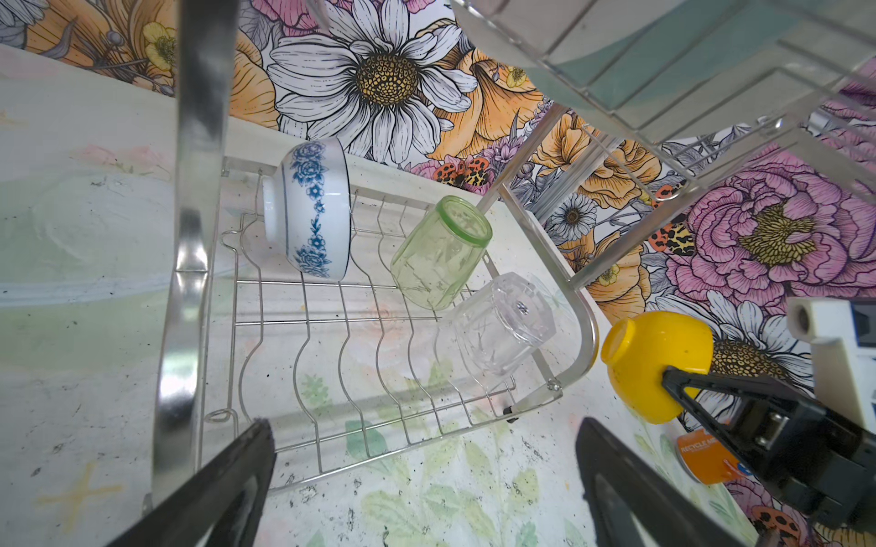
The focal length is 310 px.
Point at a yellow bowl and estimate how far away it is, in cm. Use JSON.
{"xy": [655, 340], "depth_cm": 29.2}
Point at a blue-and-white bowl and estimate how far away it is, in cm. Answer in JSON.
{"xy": [305, 194], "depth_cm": 22.0}
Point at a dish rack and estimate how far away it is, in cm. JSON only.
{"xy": [187, 437], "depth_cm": 10.9}
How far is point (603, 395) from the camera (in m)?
0.499
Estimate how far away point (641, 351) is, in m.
0.295
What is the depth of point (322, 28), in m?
0.433
